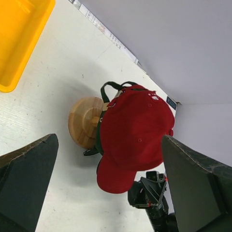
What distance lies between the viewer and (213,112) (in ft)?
3.021

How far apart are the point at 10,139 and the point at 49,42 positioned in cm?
25.6

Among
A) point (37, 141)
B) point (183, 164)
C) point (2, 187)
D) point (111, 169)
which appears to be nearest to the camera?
point (2, 187)

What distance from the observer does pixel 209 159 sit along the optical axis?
9.4cm

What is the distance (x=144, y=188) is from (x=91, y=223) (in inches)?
8.84

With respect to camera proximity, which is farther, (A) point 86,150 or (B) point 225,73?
(B) point 225,73

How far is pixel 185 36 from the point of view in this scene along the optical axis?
0.574 m

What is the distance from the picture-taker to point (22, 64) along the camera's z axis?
0.377 metres

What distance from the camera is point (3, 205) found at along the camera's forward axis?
79mm

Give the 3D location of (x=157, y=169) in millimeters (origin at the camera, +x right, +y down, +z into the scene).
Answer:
(187, 242, 856)

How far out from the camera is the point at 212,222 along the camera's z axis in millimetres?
73

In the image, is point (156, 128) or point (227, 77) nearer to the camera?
point (156, 128)

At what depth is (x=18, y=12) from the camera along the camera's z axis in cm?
42.3

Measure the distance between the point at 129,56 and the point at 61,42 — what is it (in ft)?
0.967

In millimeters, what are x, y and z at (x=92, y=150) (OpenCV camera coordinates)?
(-69, 103, 557)

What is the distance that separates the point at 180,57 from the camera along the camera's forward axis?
0.676m

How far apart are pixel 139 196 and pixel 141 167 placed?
0.193 m
